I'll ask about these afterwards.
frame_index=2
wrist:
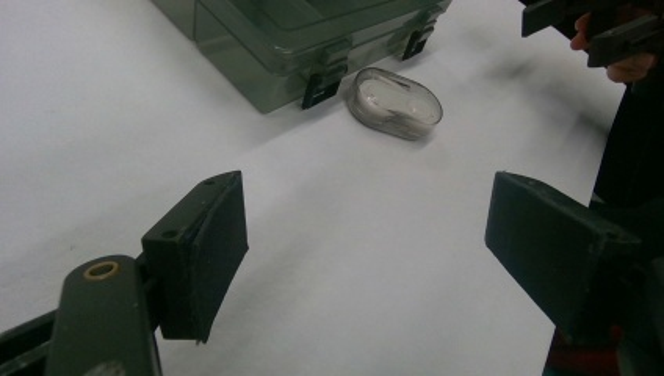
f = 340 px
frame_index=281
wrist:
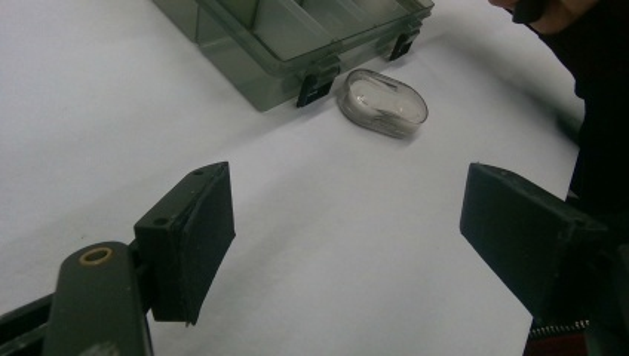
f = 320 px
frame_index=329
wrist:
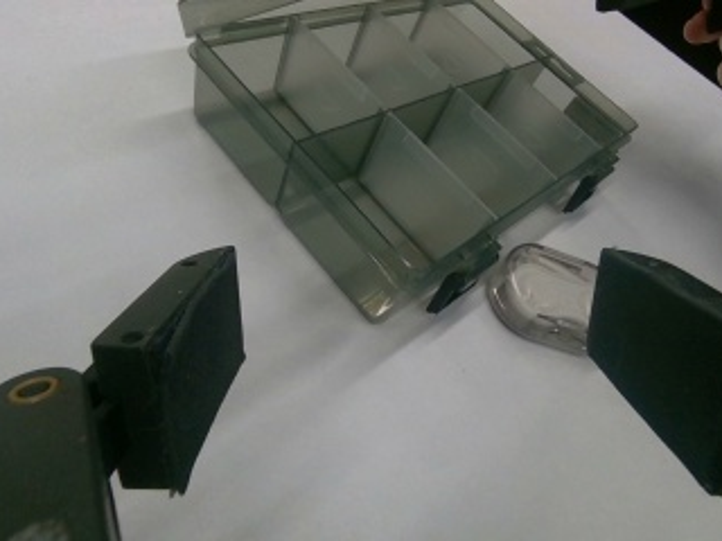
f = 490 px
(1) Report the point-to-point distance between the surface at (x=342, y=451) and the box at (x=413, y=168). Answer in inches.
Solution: 4.4
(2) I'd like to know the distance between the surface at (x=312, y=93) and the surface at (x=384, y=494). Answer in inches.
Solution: 6.7
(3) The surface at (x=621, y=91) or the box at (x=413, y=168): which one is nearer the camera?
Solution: box at (x=413, y=168)
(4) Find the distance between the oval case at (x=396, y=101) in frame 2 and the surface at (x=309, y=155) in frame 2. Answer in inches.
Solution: 2.9
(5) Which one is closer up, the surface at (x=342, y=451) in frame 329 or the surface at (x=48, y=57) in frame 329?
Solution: surface at (x=342, y=451) in frame 329
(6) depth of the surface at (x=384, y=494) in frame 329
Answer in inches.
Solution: 6.2
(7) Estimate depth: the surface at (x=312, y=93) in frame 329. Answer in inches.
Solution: 8.9
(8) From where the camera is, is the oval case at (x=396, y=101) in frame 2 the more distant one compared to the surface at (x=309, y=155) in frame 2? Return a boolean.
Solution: True
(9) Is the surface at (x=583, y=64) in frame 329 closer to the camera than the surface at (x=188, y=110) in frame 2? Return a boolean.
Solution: False
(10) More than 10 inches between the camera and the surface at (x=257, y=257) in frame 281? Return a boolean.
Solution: False
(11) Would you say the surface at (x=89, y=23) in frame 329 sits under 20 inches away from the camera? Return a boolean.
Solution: True
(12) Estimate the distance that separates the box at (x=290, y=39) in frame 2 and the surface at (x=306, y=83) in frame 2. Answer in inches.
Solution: 1.2
